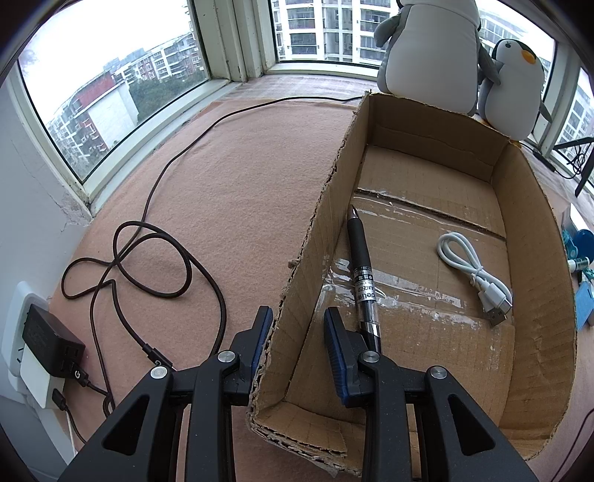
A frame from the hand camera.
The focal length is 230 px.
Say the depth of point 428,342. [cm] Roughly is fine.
The camera is 12 cm from point 428,342.
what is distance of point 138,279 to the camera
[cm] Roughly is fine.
Looks like 16 cm.
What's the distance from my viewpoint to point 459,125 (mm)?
Approximately 158 mm.
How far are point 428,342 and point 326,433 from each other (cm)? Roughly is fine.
The distance is about 8 cm.
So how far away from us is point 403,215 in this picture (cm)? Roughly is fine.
I'd say 17 cm.
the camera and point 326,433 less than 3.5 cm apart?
No
